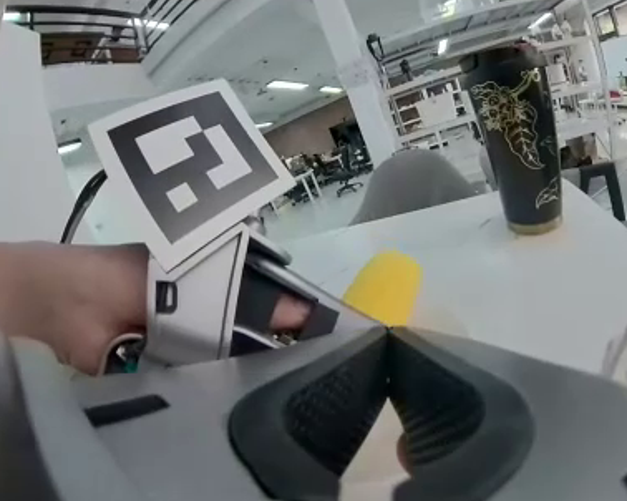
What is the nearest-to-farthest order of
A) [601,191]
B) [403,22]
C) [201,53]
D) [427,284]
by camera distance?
[427,284] < [601,191] < [201,53] < [403,22]

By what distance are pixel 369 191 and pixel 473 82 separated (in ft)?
1.968

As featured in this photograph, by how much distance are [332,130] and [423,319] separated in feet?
17.698

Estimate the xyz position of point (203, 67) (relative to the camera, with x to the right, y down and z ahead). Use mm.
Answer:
(-1520, -2170, 2677)

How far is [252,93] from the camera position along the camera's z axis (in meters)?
4.094

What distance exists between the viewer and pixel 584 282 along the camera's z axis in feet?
0.415

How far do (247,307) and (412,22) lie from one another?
491.3cm

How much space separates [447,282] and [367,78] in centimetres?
200.9

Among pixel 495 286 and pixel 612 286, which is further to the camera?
pixel 495 286

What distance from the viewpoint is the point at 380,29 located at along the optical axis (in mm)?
3030

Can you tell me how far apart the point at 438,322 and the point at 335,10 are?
2.353 metres

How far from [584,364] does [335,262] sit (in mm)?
323

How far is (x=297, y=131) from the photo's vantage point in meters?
5.393

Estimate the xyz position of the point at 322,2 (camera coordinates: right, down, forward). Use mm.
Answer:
(-69, -1983, 1491)

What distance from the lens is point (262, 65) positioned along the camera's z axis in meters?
3.458

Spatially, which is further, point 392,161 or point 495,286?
point 392,161

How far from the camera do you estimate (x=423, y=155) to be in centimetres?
63.1

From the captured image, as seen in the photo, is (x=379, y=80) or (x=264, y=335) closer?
(x=264, y=335)

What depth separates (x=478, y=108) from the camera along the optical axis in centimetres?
17.7

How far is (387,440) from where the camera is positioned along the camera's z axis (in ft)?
0.442

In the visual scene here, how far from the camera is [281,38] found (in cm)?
269.9

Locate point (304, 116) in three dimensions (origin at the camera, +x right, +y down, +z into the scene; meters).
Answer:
(-0.316, -2.891, 5.132)

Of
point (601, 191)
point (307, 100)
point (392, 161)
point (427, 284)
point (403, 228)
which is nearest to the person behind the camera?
point (427, 284)
